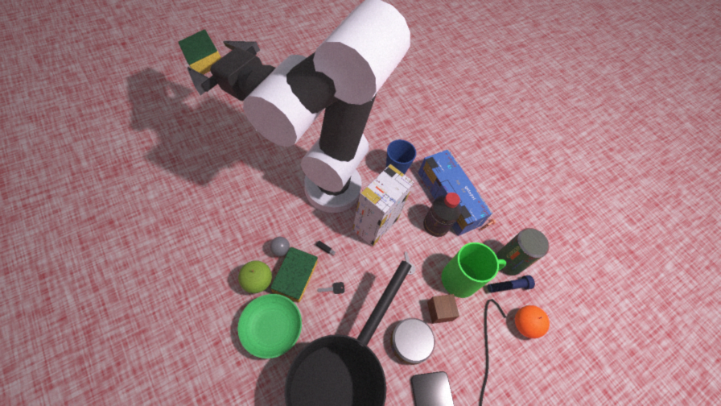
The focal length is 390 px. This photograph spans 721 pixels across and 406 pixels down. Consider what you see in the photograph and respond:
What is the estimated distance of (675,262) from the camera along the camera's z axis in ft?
3.116

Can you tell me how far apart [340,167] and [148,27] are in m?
0.819

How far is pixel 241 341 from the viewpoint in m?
0.732

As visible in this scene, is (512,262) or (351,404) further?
(512,262)

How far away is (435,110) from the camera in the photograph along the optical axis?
1106 millimetres

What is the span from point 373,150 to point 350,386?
55.9cm

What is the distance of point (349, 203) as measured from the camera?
89.7 cm

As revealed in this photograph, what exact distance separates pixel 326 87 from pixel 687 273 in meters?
0.971

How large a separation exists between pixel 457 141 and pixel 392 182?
37.4 cm

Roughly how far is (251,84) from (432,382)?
636mm

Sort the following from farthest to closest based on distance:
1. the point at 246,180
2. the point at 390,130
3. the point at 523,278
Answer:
the point at 390,130
the point at 246,180
the point at 523,278

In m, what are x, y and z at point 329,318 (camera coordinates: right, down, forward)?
(-0.063, 0.236, 0.797)

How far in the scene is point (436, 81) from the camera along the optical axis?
1.162m

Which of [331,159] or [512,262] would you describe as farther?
[512,262]

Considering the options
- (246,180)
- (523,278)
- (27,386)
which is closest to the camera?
(27,386)

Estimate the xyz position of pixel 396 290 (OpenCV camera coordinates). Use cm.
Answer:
(6.6, 16.2, 72.5)

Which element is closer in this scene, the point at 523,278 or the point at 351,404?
the point at 351,404

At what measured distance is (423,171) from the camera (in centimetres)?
96.5

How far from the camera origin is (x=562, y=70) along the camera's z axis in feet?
4.096

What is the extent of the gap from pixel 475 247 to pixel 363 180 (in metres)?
0.318

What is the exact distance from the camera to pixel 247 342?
742 mm

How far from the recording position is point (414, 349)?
752 mm

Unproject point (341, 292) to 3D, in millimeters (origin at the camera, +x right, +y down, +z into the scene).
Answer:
(-40, 189, 822)
